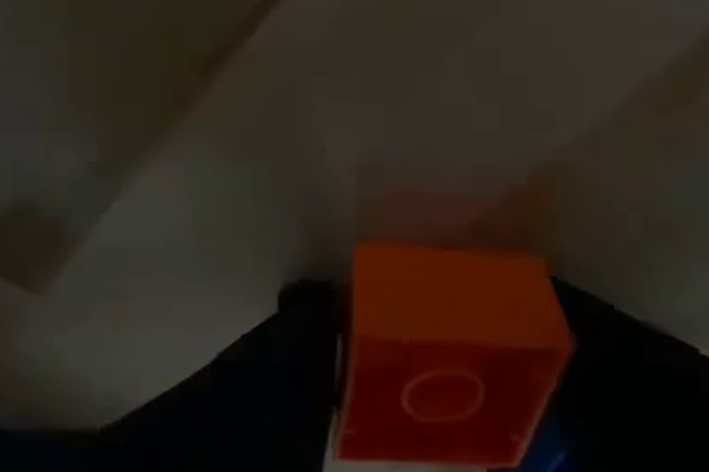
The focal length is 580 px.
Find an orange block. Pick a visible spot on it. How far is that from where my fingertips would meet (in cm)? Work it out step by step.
Where the fingertips would meet: pixel (441, 304), depth: about 11.0 cm
Orange block: pixel (462, 338), depth: about 8.1 cm
Ahead = object depth - fingertip depth = 8.1 - 11.0 = -2.9 cm
Right of the fingertips: about 0.0 cm
Down from the fingertips: about 0.0 cm
Total distance = sqrt(ahead^2 + right^2 + down^2) = sqrt((-2.9)^2 + 0.0^2 + 0.0^2) = 2.9 cm
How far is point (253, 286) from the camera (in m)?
0.104
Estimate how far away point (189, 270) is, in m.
0.101
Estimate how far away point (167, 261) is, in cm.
10.0
